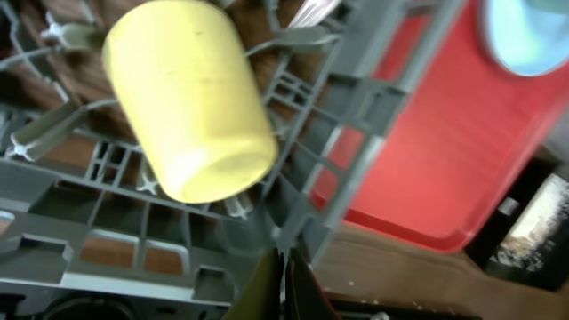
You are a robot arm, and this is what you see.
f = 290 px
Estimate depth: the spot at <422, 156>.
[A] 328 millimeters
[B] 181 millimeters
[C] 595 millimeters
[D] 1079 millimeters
[A] 328 millimeters
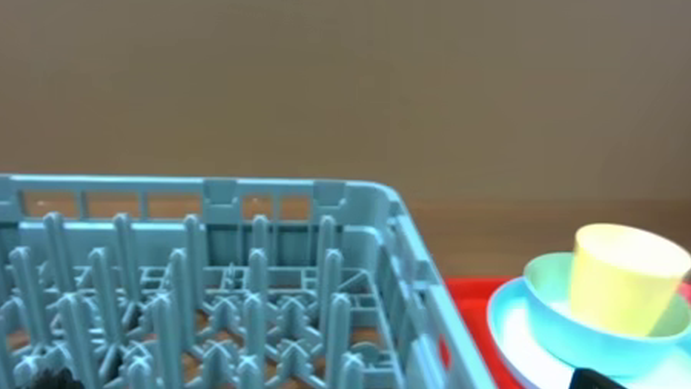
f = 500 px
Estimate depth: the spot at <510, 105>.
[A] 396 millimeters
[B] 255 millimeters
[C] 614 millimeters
[C] 614 millimeters
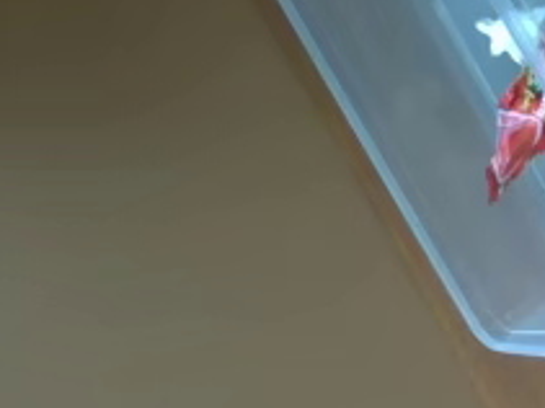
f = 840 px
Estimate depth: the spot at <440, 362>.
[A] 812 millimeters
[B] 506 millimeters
[A] 812 millimeters
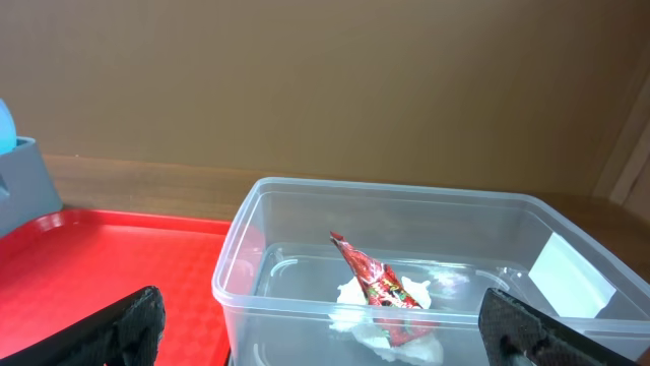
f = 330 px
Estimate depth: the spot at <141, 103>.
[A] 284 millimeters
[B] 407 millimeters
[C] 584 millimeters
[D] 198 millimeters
[C] 584 millimeters
